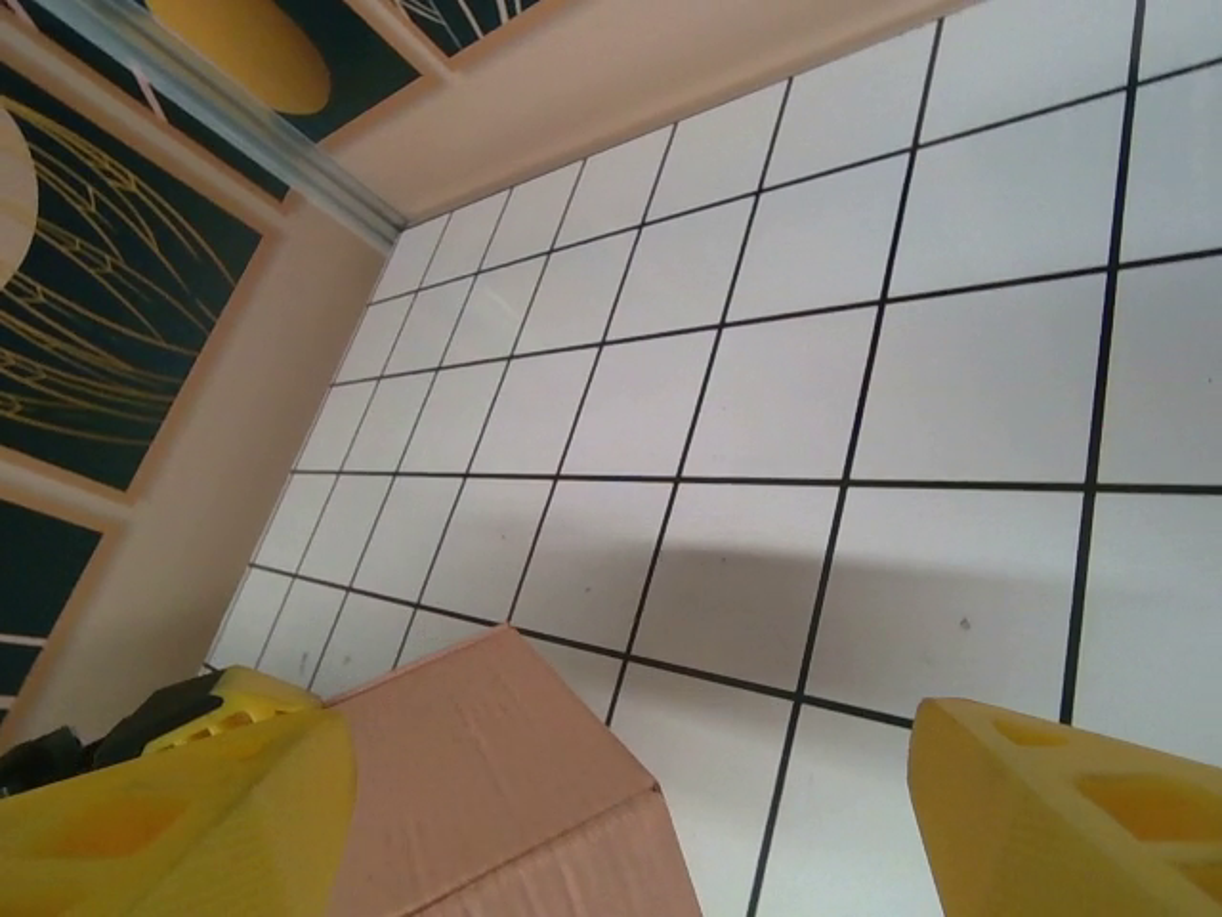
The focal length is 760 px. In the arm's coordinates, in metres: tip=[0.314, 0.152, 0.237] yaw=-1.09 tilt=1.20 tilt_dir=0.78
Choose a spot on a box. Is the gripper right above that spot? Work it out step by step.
Box: pixel (503, 803)
Going straight down, the gripper lands at: (1062, 906)
Offset right in the image ≈ -0.087 m
Offset up in the image ≈ 0.016 m
Image right, in the arm's axes = (cos(yaw), sin(yaw)) = (cos(-1.09), sin(-1.09)) = (0.462, -0.887)
Image up, in the arm's axes = (-sin(yaw), cos(yaw)) = (0.887, 0.462)
Move = offset right · image right + offset up · image up = -0.087 · (0.462, -0.887) + 0.016 · (0.887, 0.462) = (-0.026, 0.085) m
Target = tip + move = (0.314, 0.152) + (-0.026, 0.085) = (0.288, 0.237) m
Distance to move = √((-0.026)² + 0.085²) = 0.089 m
Lined up (within 0.02 m)? 0.089 ≥ 0.02, so no
